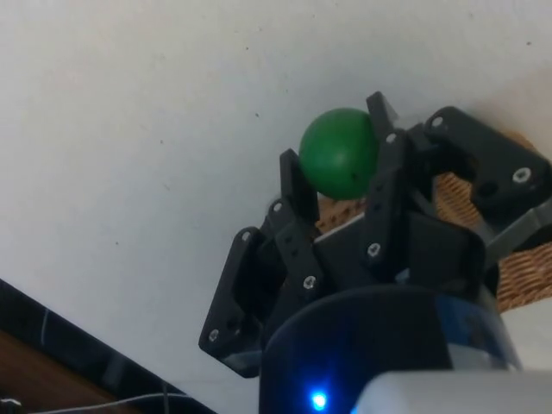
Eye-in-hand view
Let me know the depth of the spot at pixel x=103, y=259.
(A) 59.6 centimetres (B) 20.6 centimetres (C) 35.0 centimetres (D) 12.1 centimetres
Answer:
A
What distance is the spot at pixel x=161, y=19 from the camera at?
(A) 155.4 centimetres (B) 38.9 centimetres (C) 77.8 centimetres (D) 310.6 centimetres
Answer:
B
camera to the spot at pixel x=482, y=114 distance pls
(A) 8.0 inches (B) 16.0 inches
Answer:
B
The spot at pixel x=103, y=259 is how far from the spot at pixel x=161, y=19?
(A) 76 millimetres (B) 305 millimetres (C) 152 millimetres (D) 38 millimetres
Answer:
B
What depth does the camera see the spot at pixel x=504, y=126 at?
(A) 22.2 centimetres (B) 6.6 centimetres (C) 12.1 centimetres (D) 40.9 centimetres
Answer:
D
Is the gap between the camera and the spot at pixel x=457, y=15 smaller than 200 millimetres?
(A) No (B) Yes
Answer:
A
